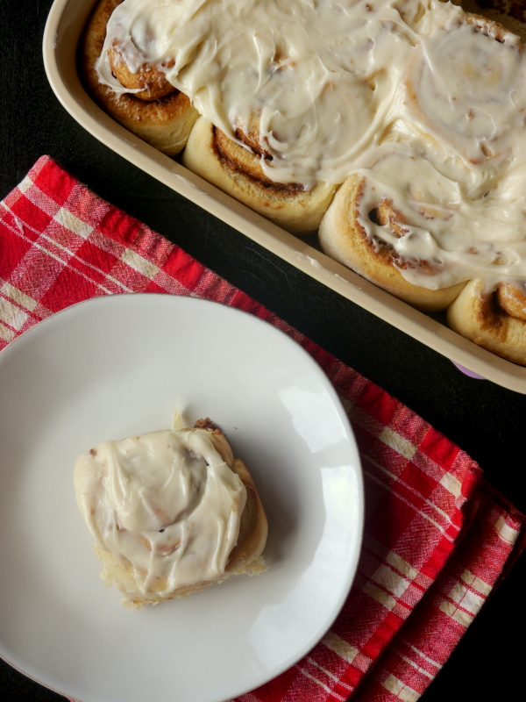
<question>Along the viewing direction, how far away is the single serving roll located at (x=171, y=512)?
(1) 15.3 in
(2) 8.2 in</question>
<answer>(1) 15.3 in</answer>
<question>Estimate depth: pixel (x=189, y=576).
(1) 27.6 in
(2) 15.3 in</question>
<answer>(2) 15.3 in</answer>
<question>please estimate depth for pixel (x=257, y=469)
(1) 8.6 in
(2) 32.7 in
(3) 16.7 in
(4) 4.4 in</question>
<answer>(3) 16.7 in</answer>
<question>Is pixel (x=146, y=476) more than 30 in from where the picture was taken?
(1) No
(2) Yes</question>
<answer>(1) No</answer>
